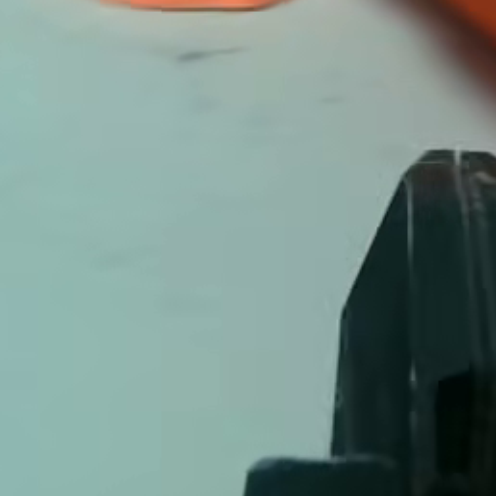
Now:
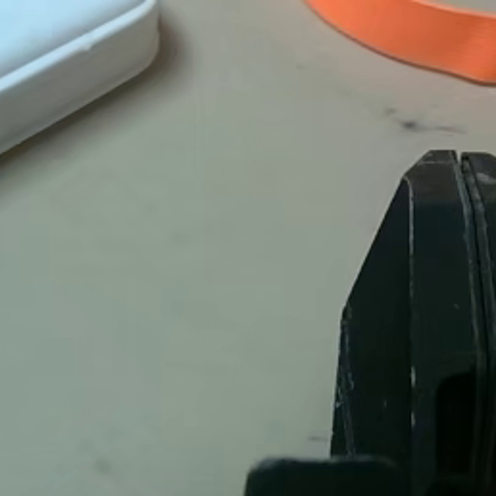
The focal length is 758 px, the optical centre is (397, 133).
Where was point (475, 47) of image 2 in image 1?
out of view
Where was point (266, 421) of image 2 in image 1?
[104, 303]
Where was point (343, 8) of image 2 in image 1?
out of view
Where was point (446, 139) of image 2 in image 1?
[224, 57]
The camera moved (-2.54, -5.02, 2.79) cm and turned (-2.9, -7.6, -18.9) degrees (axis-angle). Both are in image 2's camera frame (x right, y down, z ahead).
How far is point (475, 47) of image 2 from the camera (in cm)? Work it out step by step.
Match in image 1: out of view, so can't triangulate
Depth: about 23.6 cm
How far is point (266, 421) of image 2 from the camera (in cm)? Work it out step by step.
Match in image 1: (104, 303)
Lens distortion: small
Corrected for the turn = (104, 303) rotated by (2.9, 7.6, 18.9) degrees = (184, 175)
Disparity in y = 175 - 421 = -246 px
Pixels from centre = 175 - 133 = 42 px
Depth = (focal length * move down - pixels from centre * move ahead) / disparity = (758 * (-5.02) - 42 * 2.79) / (-246) = (-3805.16 - 117.18) / (-246) = -3922.34 / (-246) = 15.9 cm
